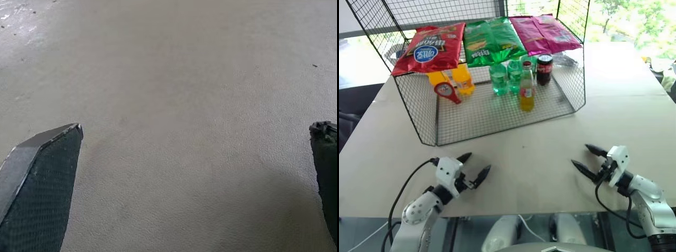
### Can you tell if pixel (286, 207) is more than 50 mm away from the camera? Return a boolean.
true

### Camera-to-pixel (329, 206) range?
85 mm.

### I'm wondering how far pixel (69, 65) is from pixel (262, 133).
Estimated: 102 mm.

